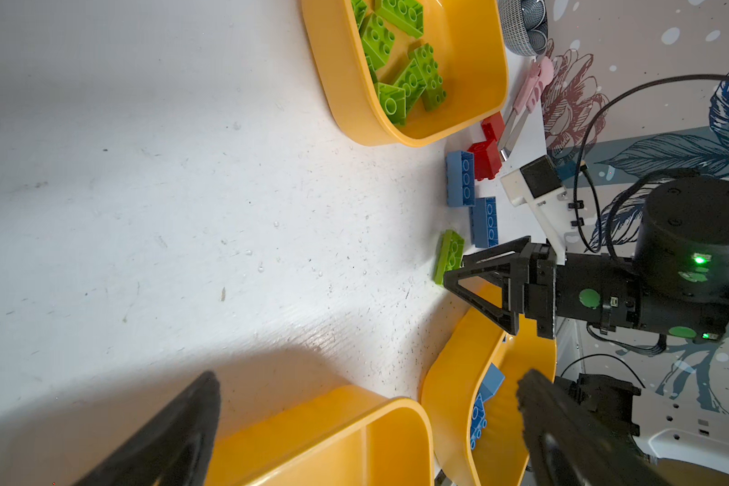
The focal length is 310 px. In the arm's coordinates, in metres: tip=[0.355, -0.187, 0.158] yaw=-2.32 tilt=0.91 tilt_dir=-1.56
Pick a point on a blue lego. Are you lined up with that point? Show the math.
Blue lego: at (460, 159)
Going straight down, the gripper lands at: (213, 313)
Gap right in the picture ≈ 0.260 m
Gap up in the picture ≈ 0.134 m
Picture right, in the arm's axes = (cos(yaw), sin(yaw)) = (cos(-2.32), sin(-2.32)) = (-0.681, -0.732)
Picture up, in the arm's axes = (-sin(yaw), cos(yaw)) = (0.732, -0.681)
Move = gap right * picture right + gap up * picture up = 0.260 * (-0.681, -0.732) + 0.134 * (0.732, -0.681) = (-0.079, -0.282) m
Goal = tip + move = (0.355, -0.187) + (-0.079, -0.282) = (0.276, -0.469) m
Length of the move = sqrt((-0.079)^2 + (-0.282)^2) = 0.293 m
Lined up (within 0.02 m)? 0.293 >= 0.02, so no
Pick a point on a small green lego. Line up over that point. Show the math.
Small green lego: at (378, 39)
Going straight down, the gripper lands at: (213, 313)
Gap right in the picture ≈ 0.113 m
Gap up in the picture ≈ 0.207 m
Picture right, in the arm's axes = (cos(yaw), sin(yaw)) = (cos(-2.32), sin(-2.32)) = (-0.681, -0.732)
Picture up, in the arm's axes = (-sin(yaw), cos(yaw)) = (0.732, -0.681)
Move = gap right * picture right + gap up * picture up = 0.113 * (-0.681, -0.732) + 0.207 * (0.732, -0.681) = (0.075, -0.224) m
Goal = tip + move = (0.355, -0.187) + (0.075, -0.224) = (0.430, -0.411) m
Length of the move = sqrt(0.075^2 + (-0.224)^2) = 0.236 m
Lined up already (within 0.02 m)? 0.236 >= 0.02, so no
